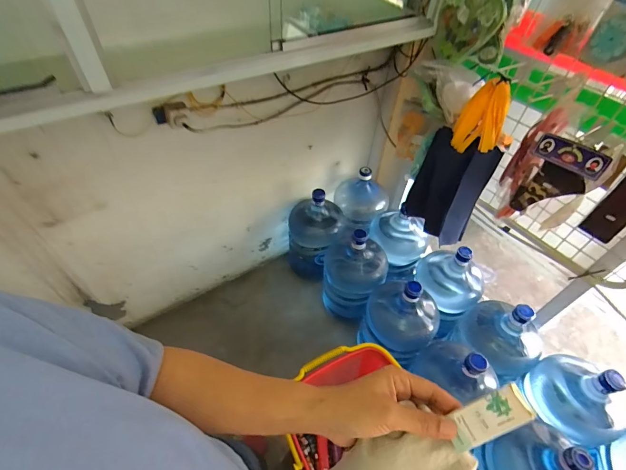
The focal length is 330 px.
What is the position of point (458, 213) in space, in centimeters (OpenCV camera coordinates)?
(46.1, -6.8, 103.5)

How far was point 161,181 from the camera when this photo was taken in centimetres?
109.8

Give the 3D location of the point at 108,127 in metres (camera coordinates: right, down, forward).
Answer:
(-0.538, -0.282, 0.862)

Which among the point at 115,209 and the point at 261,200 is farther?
the point at 261,200

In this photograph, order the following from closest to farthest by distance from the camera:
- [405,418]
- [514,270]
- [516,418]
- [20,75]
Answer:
[516,418], [405,418], [20,75], [514,270]

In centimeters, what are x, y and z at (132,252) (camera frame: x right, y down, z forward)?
(-69.6, 6.9, 126.4)

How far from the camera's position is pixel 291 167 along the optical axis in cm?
156.6

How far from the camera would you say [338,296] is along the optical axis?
5.002 feet

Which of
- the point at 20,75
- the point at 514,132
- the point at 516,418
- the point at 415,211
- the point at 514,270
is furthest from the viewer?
the point at 514,270

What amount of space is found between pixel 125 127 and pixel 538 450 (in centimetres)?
144.3

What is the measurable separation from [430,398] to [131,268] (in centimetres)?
128.7

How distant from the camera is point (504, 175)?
1.034 meters

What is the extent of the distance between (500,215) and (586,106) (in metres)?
0.368

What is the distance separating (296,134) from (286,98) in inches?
7.59

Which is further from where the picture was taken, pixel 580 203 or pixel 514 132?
pixel 514 132

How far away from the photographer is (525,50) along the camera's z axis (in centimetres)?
95.9

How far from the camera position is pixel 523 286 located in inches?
72.32

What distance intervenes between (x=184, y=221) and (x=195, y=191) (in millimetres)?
153

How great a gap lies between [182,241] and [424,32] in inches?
45.51

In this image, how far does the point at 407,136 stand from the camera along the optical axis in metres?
1.307

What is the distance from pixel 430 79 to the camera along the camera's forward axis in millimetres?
998

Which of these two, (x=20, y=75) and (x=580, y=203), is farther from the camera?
(x=580, y=203)

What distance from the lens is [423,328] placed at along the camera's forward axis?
116.9 centimetres
